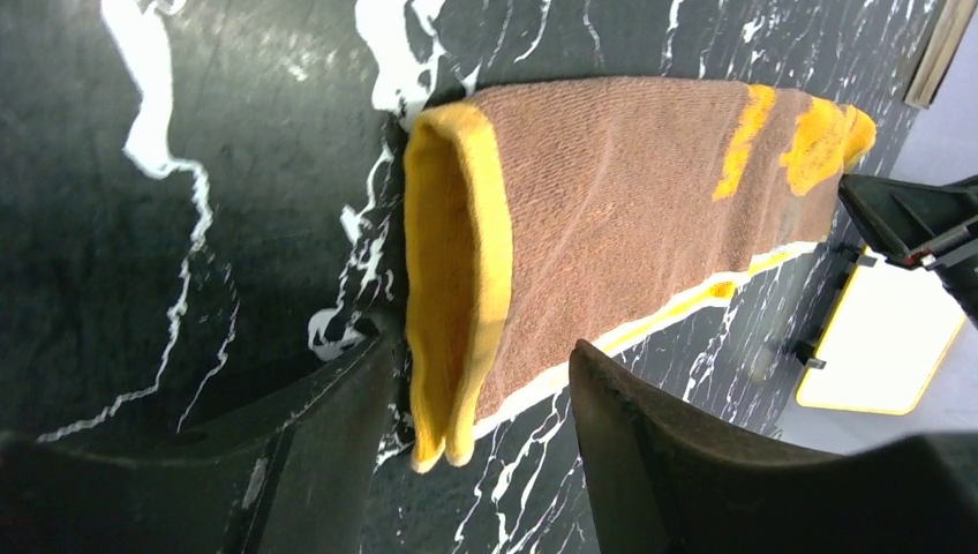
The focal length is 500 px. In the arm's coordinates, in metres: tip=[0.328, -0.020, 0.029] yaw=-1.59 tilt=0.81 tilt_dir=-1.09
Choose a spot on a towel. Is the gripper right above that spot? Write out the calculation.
Towel: at (612, 193)
Going straight down, the gripper lands at: (473, 344)
Gap right in the image ≈ 0.086 m
Gap up in the image ≈ 0.023 m
Image right, in the arm's axes = (cos(yaw), sin(yaw)) = (cos(-1.59), sin(-1.59)) = (-0.019, -1.000)
Image up, in the arm's axes = (-sin(yaw), cos(yaw)) = (1.000, -0.019)
Move = gap right × image right + gap up × image up = 0.086 × (-0.019, -1.000) + 0.023 × (1.000, -0.019) = (0.021, -0.086) m
New position = tip + move = (0.328, -0.020) + (0.021, -0.086) = (0.349, -0.106) m
Length of the move = √(0.021² + (-0.086)²) = 0.089 m
Lined up (within 0.02 m)? 0.089 ≥ 0.02, so no
